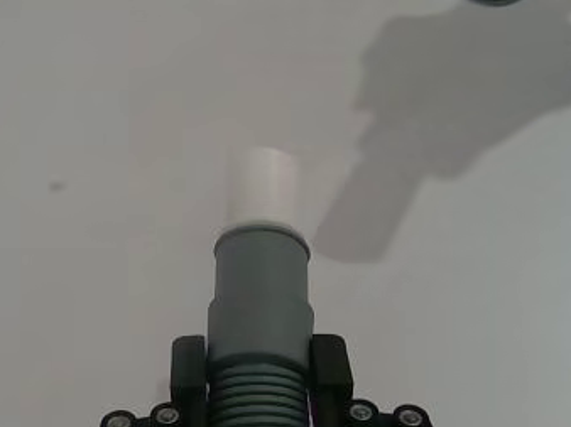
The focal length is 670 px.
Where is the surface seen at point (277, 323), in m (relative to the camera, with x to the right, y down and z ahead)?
(-0.002, 0.026, 0.158)

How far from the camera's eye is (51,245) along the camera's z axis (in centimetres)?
31.8

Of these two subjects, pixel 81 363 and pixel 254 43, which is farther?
pixel 254 43

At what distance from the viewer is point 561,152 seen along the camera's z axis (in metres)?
0.314

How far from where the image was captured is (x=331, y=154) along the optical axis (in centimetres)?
33.1

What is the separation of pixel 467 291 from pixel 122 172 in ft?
0.592

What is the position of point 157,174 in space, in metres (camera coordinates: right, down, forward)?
(-0.065, -0.020, 0.339)

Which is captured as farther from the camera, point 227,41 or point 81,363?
point 227,41

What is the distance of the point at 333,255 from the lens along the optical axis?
0.293m

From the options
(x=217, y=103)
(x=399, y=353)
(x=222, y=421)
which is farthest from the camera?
(x=217, y=103)

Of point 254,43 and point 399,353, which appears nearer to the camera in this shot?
point 399,353

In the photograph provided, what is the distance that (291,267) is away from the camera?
0.559ft

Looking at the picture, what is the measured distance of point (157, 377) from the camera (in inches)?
10.48

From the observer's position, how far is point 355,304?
0.276 m

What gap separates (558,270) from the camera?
0.272 meters

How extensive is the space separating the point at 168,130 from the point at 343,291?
0.141 meters

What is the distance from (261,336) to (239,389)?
0.044ft

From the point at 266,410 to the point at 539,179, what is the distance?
8.14 inches

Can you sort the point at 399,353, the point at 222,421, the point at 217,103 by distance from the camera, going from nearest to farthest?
the point at 222,421
the point at 399,353
the point at 217,103

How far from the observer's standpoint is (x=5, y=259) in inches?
12.44

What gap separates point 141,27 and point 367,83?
15.8cm

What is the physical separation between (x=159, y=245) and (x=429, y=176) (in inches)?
5.09

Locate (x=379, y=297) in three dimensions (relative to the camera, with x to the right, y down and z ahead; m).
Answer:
(0.038, 0.035, 0.277)
